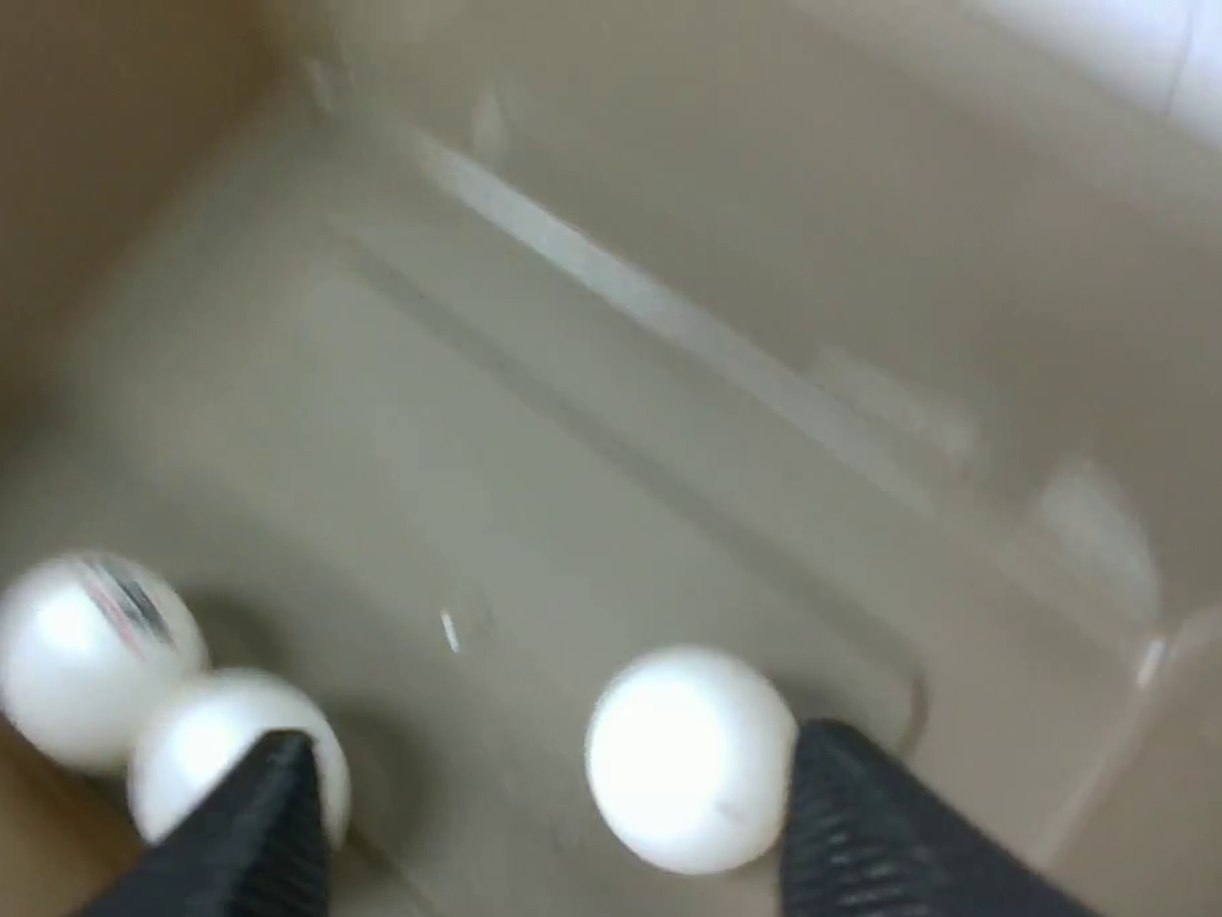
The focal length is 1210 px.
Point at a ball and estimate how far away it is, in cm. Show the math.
Position in the image: (94, 642)
Edges: (22, 732), (150, 573)
Apparent span = √((150 − 22)² + (732 − 573)²) = 204 px
True span ≈ 3.9 cm
Depth = focal length × true span / apparent span = 1210 × 3.9 / 204 = 23.1 cm
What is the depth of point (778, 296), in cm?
26.7
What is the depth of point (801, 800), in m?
0.11
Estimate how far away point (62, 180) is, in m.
0.28
